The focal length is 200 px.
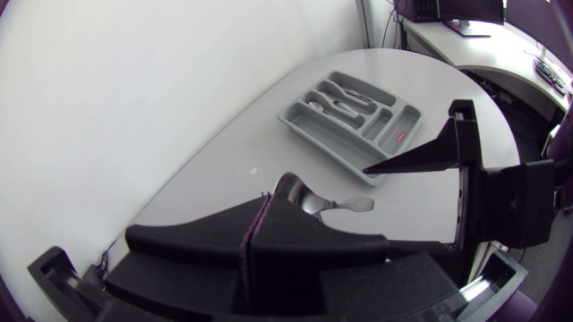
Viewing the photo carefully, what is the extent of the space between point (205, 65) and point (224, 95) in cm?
14.0

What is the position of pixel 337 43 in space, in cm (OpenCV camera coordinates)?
(33.0, -57.6, 100.2)

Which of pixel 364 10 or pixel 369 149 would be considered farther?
pixel 364 10

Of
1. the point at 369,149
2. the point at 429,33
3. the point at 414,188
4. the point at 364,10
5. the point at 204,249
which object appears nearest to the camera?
the point at 204,249

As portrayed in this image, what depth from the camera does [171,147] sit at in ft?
2.208

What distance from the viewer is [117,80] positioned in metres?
0.449

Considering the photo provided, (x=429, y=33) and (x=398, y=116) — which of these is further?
(x=429, y=33)

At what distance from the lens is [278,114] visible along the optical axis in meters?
0.616

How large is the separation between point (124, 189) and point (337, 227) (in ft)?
2.405

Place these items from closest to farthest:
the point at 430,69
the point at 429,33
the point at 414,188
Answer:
the point at 414,188
the point at 430,69
the point at 429,33

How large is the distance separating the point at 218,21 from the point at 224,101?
0.303m

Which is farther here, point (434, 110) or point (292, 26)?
point (292, 26)

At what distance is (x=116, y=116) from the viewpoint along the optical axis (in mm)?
491

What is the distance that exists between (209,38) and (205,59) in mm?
77

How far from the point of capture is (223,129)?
0.773m

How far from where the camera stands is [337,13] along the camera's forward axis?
90.4cm

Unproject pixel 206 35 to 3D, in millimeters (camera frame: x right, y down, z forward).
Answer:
(-241, -372, 579)

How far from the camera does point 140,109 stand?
540 mm

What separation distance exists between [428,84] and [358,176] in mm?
472

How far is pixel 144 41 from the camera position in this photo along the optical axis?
45.6cm

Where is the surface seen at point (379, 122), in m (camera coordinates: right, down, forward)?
(0.287, -0.068, 0.524)

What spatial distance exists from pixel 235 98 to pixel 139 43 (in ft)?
1.394

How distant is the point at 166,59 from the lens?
1.745 feet
